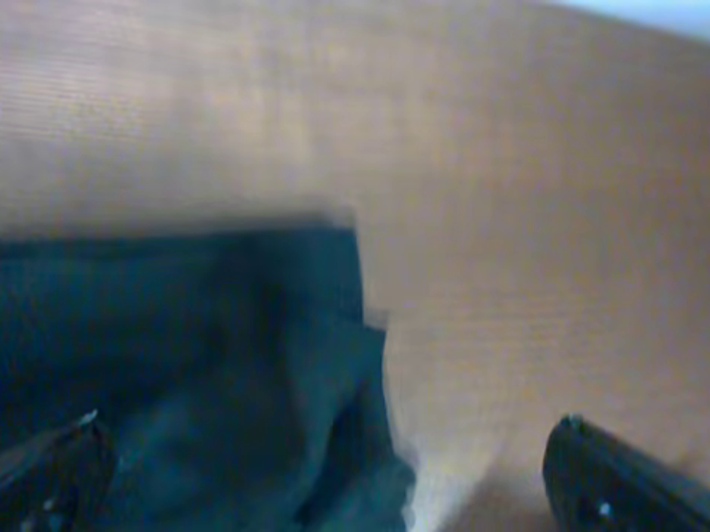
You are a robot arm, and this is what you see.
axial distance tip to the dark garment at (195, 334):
3.1 inches.
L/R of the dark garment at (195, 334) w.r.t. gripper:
Left.
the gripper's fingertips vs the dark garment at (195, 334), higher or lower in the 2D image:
Lower.
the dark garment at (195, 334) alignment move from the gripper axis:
Left: 2.0 inches / down: 1.0 inches.
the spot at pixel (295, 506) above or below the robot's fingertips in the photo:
Below.
